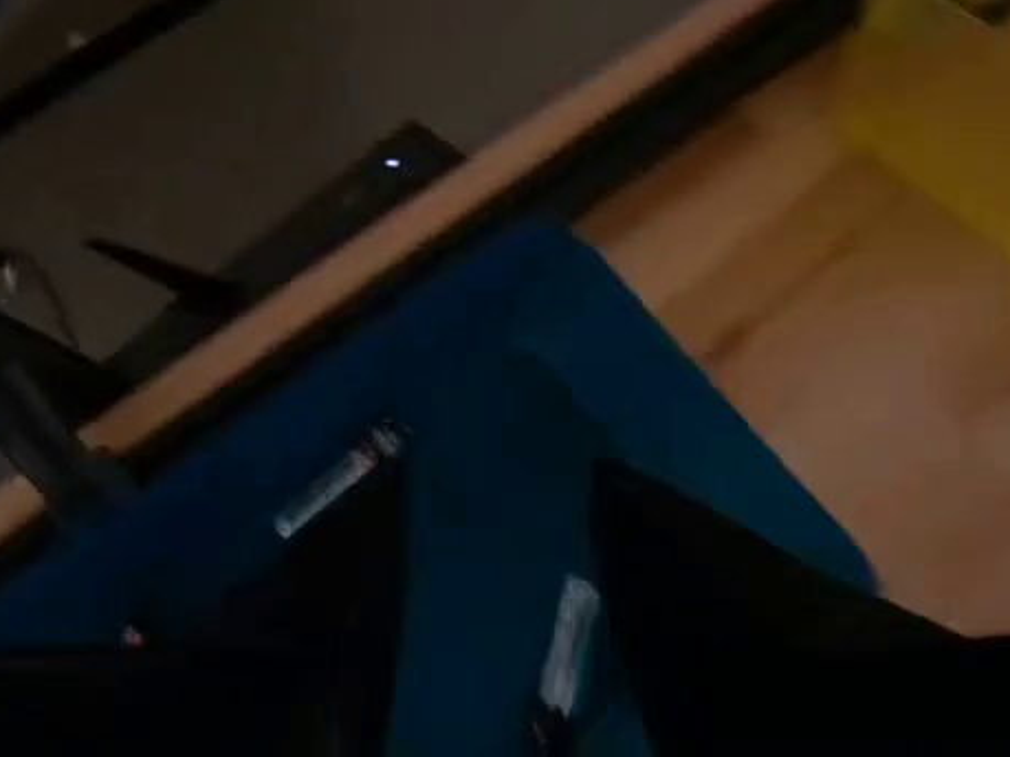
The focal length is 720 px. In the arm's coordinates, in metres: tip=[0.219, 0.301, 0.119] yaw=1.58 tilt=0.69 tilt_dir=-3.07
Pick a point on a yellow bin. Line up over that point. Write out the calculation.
Yellow bin: at (991, 49)
Going straight down, the gripper lands at: (491, 555)
Offset right in the image ≈ 0.140 m
Offset up in the image ≈ 0.129 m
Image right, in the arm's axes = (cos(yaw), sin(yaw)) = (cos(1.58), sin(1.58)) = (-0.009, 1.000)
Image up, in the arm's axes = (-sin(yaw), cos(yaw)) = (-1.000, -0.009)
Move = offset right × image right + offset up × image up = 0.140 × (-0.009, 1.000) + 0.129 × (-1.000, -0.009) = (-0.130, 0.139) m
Target = tip + move = (0.219, 0.301) + (-0.130, 0.139) = (0.089, 0.440) m
Length of the move = √((-0.130)² + 0.139²) = 0.190 m
Lined up already (within 0.02 m)? 0.190 ≥ 0.02, so no
